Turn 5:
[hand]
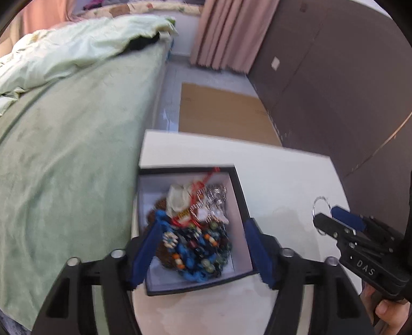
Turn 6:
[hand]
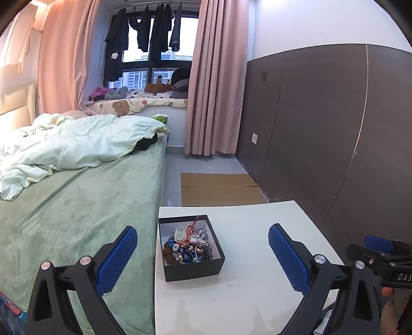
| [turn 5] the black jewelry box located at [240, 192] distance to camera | 17 centimetres |
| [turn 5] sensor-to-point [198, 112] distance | 103 centimetres |
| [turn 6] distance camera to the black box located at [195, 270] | 24 centimetres |
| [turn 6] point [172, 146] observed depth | 191 centimetres |
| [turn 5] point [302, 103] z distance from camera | 85 centimetres |
